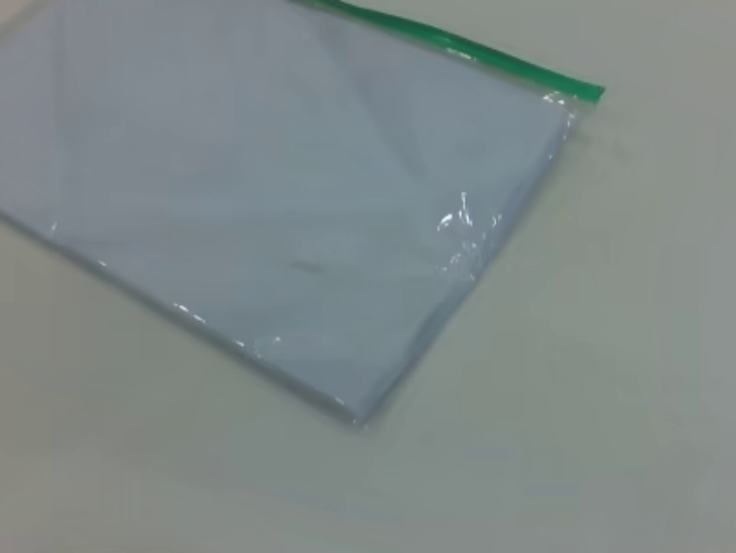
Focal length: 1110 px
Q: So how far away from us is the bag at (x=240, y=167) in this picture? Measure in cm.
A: 60.1 centimetres.
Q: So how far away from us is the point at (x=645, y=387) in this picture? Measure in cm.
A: 52.6 centimetres.
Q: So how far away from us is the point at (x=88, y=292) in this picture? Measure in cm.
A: 55.6 centimetres.
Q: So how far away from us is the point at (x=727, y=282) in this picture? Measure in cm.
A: 56.1 centimetres.
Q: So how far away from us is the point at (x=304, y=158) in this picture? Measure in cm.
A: 60.5 centimetres.
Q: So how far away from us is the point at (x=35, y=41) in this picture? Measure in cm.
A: 65.0 centimetres.
